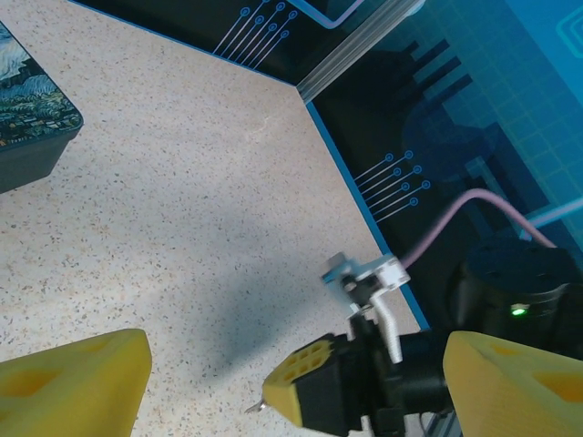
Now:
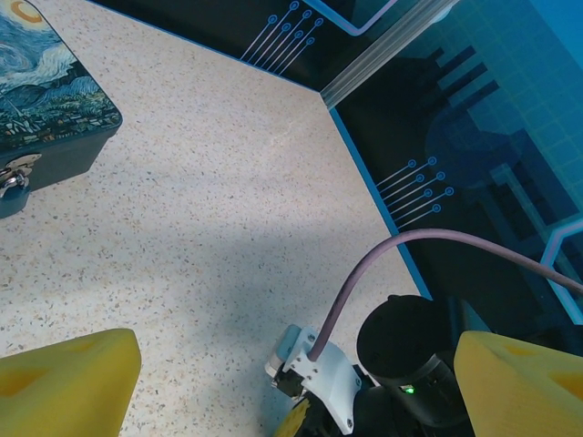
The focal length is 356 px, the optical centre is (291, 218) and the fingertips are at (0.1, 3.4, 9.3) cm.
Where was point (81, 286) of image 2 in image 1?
[44, 298]
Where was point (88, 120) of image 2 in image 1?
[45, 123]
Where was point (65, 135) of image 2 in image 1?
[18, 139]
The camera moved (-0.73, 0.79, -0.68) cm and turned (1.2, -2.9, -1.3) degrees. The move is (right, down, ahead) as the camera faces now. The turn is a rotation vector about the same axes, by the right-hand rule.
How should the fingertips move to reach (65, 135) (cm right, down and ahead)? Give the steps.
Same point in image 1: (18, 139)
Lens distortion: small
Without the rotation = (18, 139) rotated by (-1.2, 2.9, 1.3) degrees = (48, 144)
Disparity in x = 48 - 65 = -17 px
Pixels from centre = 48 - 291 = -243 px
Depth = (focal length * move right - pixels from centre * move ahead) / disparity = (356 * (-0.73) - (-243) * (-0.68)) / (-17) = (-259.88 - 165.24) / (-17) = -425.12 / (-17) = 25.0 cm
Right of the camera: about -16.1 cm
Down from the camera: about -5.9 cm
Offset = (right, down, depth) - fingertips = (-16.1, -5.9, 25.0) - (0.1, 3.4, 9.3) = (-16.2, -9.3, 15.7) cm
Between the fingers? no
